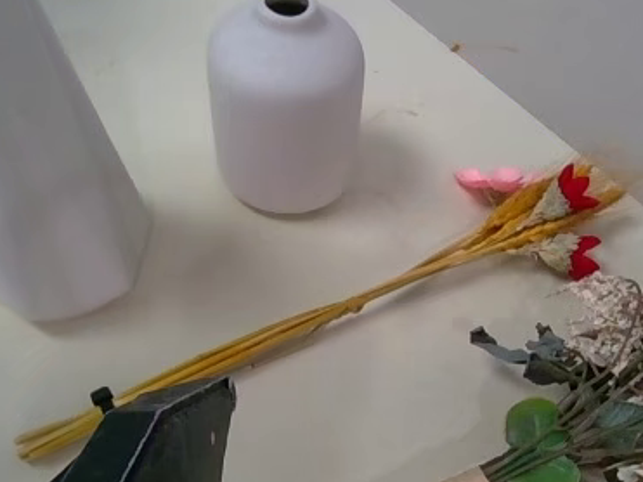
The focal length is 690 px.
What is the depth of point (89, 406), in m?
0.300
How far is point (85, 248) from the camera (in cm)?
30.3
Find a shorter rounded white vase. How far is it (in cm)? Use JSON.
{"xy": [286, 63], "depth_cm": 32.0}
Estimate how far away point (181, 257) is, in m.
0.358
